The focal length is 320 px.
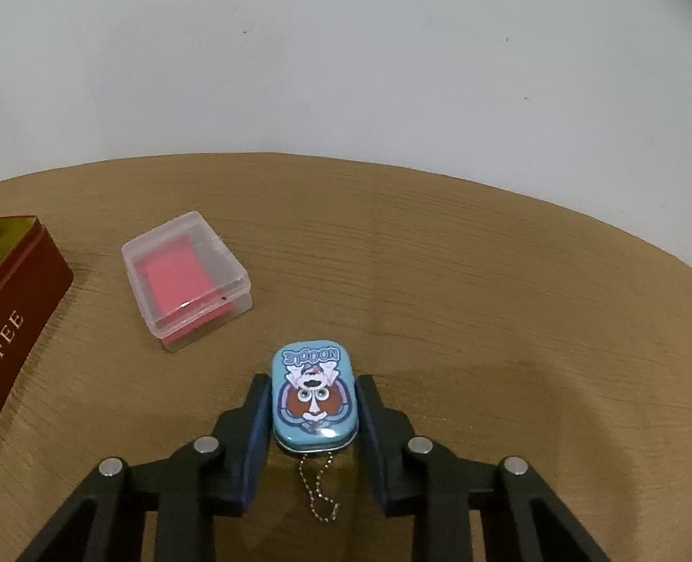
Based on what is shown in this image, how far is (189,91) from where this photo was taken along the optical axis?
0.258m

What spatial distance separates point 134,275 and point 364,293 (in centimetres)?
12.1

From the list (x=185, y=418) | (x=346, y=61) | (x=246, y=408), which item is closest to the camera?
(x=246, y=408)

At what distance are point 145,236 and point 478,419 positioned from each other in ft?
0.640

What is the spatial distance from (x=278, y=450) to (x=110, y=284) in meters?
0.150

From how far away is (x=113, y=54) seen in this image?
218 mm

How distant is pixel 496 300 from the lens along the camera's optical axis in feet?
0.554

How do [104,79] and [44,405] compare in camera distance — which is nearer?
[44,405]

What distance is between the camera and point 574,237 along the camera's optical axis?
0.216m

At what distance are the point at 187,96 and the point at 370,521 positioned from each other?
36.0 cm

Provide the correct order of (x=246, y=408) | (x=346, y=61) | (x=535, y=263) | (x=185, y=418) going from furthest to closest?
1. (x=346, y=61)
2. (x=535, y=263)
3. (x=185, y=418)
4. (x=246, y=408)

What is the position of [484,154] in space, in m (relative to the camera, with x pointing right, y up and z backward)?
(0.129, 0.116, -0.269)

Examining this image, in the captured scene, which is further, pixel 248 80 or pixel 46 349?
pixel 248 80

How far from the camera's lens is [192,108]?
0.271 metres

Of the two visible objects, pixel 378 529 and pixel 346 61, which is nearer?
pixel 378 529

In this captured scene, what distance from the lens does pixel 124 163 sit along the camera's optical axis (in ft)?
0.939

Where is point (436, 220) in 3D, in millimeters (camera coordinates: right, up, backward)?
(62, 41, -215)

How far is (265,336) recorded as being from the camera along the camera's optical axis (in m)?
0.153

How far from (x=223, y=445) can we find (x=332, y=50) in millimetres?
279

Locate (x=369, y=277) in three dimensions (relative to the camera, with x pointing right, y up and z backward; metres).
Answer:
(0.013, 0.002, -0.177)

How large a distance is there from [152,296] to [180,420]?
6.0cm

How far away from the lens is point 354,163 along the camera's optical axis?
0.879ft

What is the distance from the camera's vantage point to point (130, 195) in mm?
239
